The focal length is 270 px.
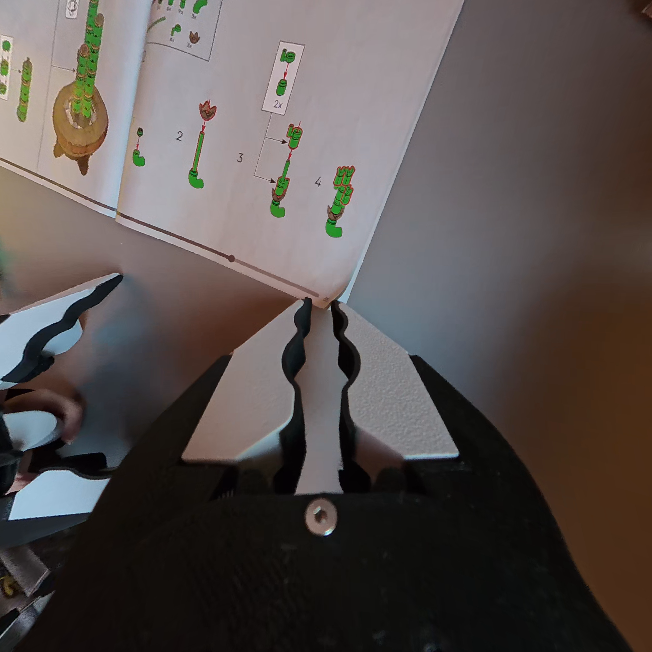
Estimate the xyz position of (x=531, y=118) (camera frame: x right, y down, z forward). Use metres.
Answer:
(0.093, -0.094, 0.124)

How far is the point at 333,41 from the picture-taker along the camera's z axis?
0.484 ft

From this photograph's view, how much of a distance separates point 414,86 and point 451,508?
0.586 feet

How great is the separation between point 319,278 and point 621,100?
151 millimetres

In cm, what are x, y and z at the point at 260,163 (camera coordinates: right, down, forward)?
(-4.0, -10.0, 16.9)

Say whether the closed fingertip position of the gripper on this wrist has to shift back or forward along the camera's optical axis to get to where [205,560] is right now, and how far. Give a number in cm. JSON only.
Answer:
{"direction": "back", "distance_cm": 10.8}

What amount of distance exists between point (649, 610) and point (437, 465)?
175mm

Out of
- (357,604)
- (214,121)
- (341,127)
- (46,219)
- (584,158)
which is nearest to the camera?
(357,604)

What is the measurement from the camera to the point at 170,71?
0.174 meters

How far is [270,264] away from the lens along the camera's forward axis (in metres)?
0.174

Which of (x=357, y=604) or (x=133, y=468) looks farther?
(x=133, y=468)

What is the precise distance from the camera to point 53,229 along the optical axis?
9.31 inches

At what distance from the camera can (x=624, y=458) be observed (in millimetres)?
126

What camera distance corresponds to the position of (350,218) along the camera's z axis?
0.155 meters

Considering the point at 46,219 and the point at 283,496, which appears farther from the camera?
the point at 46,219

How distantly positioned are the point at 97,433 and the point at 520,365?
33.0 centimetres

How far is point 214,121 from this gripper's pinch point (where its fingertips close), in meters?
0.137

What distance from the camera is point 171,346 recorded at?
0.681 ft

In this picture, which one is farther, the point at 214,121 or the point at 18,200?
the point at 18,200

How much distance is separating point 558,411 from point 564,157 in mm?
117

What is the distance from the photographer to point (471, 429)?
70 millimetres

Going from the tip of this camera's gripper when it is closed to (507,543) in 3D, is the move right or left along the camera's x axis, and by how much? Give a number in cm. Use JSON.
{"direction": "right", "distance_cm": 3.5}

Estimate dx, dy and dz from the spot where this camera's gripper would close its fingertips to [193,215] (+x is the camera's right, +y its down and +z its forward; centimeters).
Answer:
(-8.9, -6.3, 3.4)

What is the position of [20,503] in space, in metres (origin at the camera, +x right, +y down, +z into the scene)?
(-0.174, 0.101, 0.156)

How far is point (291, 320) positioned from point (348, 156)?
0.102m

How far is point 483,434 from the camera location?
69 mm

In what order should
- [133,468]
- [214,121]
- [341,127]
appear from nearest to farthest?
[133,468] < [341,127] < [214,121]
